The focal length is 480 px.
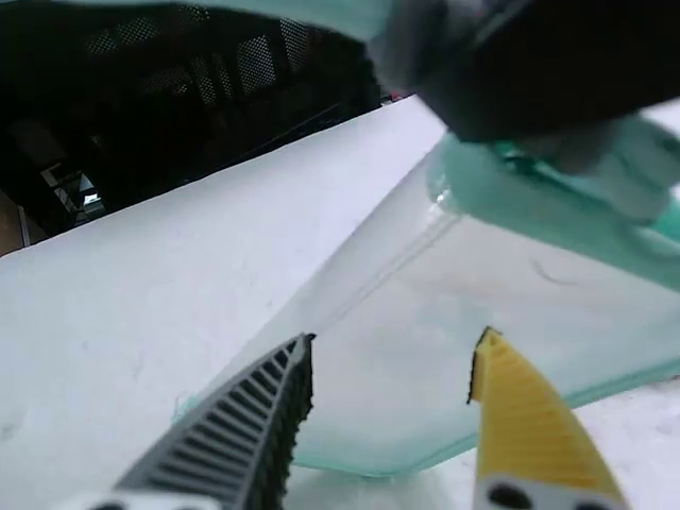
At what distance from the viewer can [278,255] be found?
1.317 feet

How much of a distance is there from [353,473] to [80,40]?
45.4 cm

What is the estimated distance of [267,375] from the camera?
112 millimetres

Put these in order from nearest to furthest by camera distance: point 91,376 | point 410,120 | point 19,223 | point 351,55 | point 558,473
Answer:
point 558,473 < point 91,376 < point 410,120 < point 351,55 < point 19,223

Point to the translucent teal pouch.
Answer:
[468,352]

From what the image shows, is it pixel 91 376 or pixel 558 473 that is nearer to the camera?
pixel 558 473

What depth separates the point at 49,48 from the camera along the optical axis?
1.487 ft

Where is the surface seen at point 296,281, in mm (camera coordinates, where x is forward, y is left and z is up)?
(377, 33, -20)

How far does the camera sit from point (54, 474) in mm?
290

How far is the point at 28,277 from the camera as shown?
0.428 m

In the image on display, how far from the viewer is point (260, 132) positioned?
66.0cm

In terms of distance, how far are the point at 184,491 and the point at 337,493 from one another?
19.9 centimetres

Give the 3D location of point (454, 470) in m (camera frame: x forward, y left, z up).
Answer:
(0.256, -0.061, -0.114)

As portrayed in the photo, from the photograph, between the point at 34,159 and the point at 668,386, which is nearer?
the point at 668,386

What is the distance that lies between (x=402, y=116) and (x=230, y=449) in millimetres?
494

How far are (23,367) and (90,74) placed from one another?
30.7 centimetres

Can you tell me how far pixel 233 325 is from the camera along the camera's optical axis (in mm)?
354

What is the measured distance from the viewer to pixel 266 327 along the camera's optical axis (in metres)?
0.339
